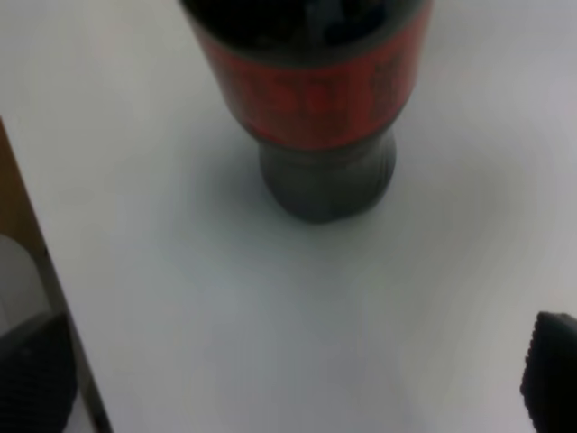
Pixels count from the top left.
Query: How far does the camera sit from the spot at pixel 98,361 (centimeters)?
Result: 25.0 cm
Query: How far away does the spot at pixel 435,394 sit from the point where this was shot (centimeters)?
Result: 23.7 cm
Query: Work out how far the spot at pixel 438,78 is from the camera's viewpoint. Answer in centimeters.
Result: 27.1 cm
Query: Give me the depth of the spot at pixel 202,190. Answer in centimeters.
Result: 26.8 cm
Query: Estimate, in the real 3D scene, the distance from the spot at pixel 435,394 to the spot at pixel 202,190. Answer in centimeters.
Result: 14.2 cm
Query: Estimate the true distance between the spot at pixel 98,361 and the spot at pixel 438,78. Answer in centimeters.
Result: 21.1 cm
